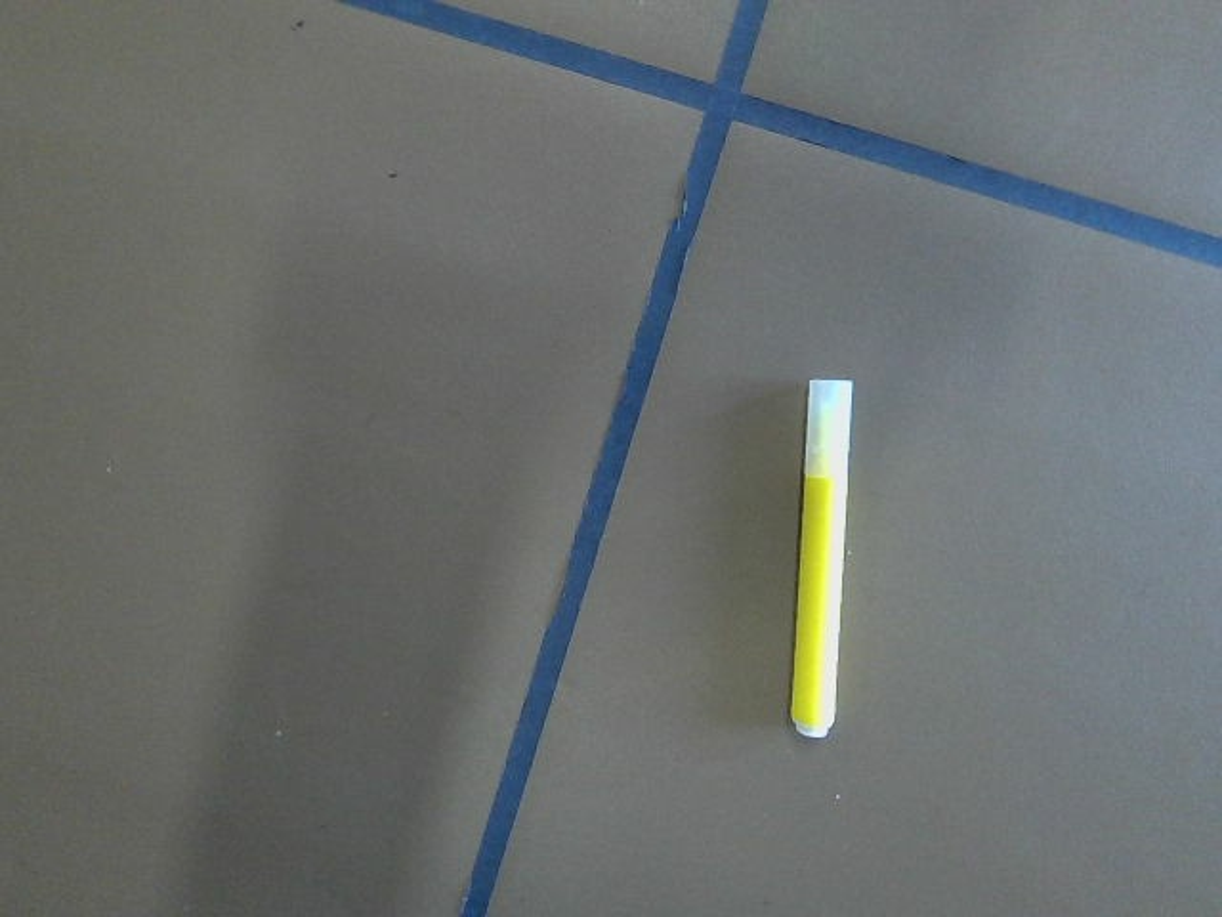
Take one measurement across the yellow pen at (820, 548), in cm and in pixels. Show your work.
Actual span ≈ 13.3 cm
Edges: (812, 736), (829, 381)
Span in the image = √((829 − 812)² + (736 − 381)²) = 355 px
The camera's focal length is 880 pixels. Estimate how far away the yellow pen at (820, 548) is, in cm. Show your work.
Depth = focal length × actual span ÷ span in the image = 880 × 13.3 ÷ 355 = 33.0 cm
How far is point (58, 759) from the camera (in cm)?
34.8
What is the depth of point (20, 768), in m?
0.348
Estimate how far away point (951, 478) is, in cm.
33.2
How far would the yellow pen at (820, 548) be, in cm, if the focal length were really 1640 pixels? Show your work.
Depth = focal length × actual span ÷ span in the image = 1640 × 13.3 ÷ 355 = 61.4 cm
